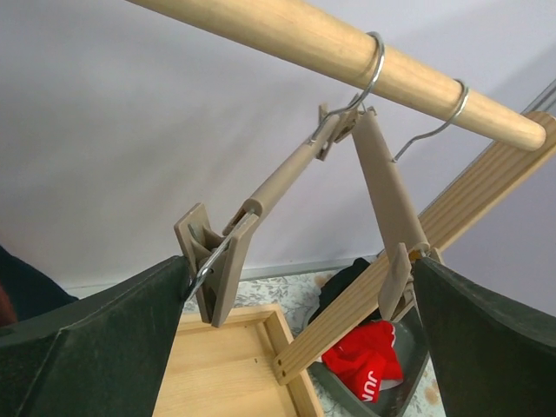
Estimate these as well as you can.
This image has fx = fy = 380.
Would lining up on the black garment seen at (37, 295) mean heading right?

Nope.

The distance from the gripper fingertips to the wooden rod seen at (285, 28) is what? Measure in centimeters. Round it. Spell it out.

Ten centimetres.

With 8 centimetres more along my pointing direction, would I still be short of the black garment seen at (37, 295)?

Yep.

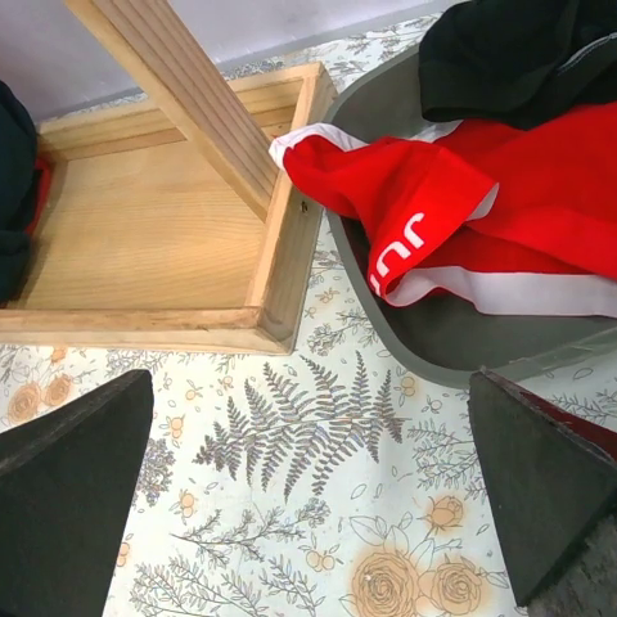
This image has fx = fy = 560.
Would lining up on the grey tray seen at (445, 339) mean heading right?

Yep.

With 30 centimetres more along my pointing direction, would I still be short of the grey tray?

Nope.

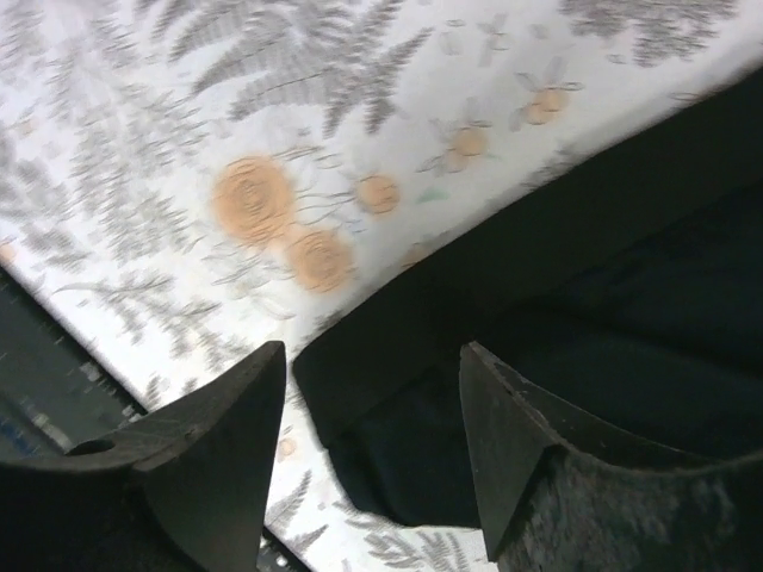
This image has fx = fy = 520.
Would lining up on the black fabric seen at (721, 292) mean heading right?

Yep.

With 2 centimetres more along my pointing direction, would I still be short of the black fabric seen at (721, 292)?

Yep.

